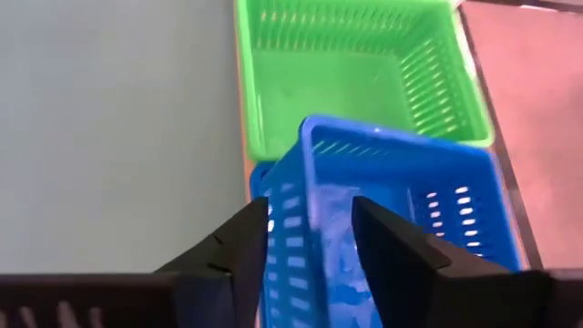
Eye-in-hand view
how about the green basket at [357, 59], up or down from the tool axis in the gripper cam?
up

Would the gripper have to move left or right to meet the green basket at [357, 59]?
right

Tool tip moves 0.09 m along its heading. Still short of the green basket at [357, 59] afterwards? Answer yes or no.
yes

